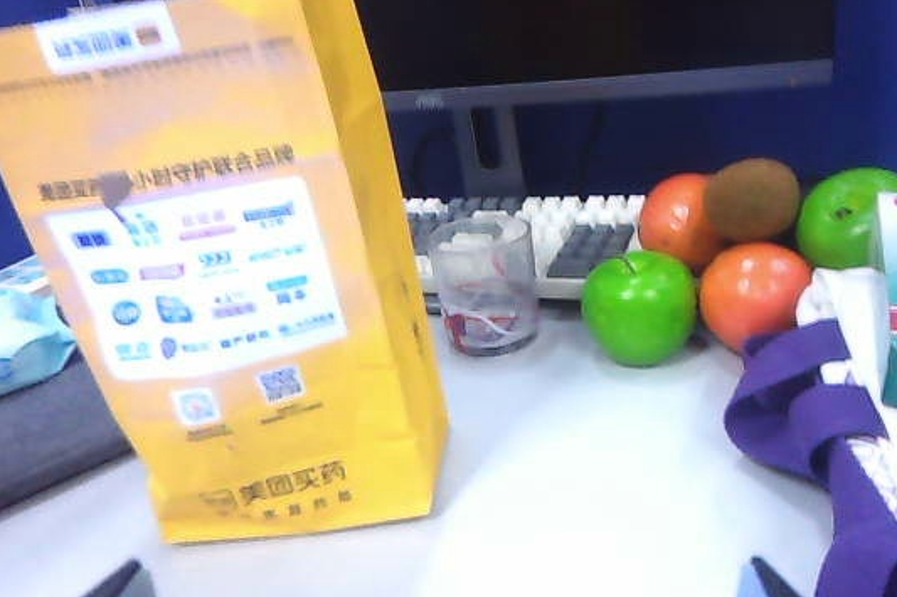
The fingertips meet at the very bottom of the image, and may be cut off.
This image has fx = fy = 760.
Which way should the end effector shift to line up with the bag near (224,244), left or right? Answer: left
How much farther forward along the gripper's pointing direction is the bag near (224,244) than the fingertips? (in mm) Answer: 236 millimeters
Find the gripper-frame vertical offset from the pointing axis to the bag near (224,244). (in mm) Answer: 88 millimeters down
